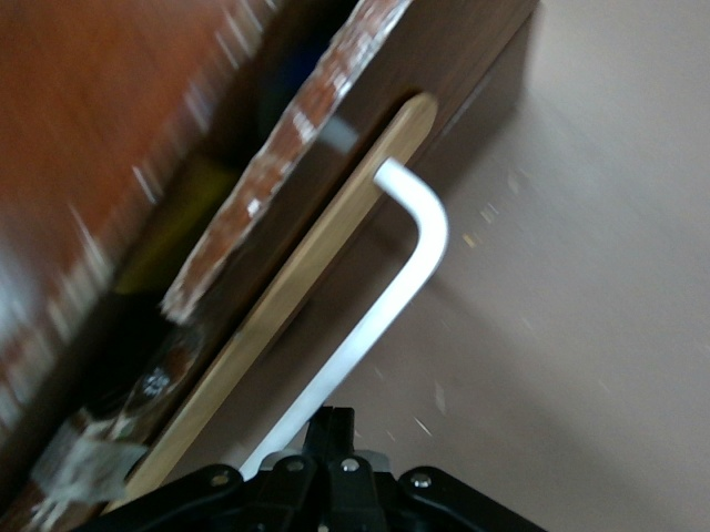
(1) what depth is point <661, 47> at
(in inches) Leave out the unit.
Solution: 9.4
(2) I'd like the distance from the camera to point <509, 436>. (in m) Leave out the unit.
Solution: 0.269
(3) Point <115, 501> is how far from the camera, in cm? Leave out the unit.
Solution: 14.1
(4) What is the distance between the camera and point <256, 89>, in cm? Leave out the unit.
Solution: 8.4
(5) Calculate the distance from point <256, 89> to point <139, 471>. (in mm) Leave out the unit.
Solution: 126
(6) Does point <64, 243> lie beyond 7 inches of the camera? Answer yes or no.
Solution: no
